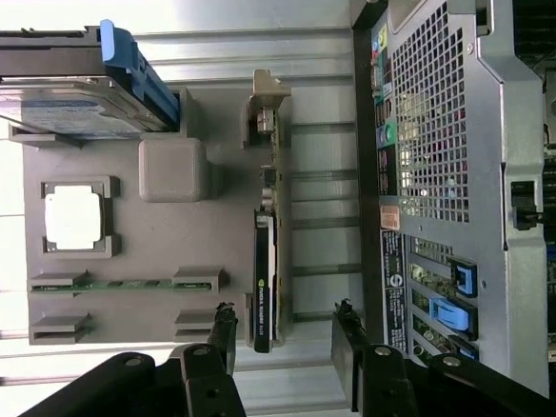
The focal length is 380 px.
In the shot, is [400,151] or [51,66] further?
[400,151]

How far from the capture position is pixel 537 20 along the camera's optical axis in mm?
301

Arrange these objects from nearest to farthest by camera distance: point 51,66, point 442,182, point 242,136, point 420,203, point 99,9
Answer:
point 51,66, point 442,182, point 420,203, point 242,136, point 99,9

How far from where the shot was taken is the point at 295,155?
1.039 ft

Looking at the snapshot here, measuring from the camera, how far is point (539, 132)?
151 millimetres

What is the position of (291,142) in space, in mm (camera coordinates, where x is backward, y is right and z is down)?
(-316, 11, -56)

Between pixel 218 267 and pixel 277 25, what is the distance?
0.680ft

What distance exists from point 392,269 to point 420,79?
0.151m

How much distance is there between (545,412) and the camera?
0.258ft

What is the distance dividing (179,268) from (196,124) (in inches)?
4.69

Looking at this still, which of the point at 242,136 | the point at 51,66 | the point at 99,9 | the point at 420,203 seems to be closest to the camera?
the point at 51,66

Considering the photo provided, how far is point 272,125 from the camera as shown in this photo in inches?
9.05

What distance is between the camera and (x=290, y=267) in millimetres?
318

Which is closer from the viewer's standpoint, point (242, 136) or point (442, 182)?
point (442, 182)

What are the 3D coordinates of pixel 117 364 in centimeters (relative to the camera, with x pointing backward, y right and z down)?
(-9.4, -4.1, 4.0)

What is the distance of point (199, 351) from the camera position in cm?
10.2

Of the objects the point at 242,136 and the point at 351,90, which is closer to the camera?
the point at 242,136

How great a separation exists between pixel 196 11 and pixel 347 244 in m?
0.232

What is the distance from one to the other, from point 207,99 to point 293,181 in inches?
3.88

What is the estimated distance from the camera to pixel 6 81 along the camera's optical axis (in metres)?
0.153

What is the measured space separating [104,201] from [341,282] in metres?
0.205

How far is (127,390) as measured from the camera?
87 millimetres

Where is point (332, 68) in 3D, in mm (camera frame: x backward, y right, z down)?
(-314, 46, -118)
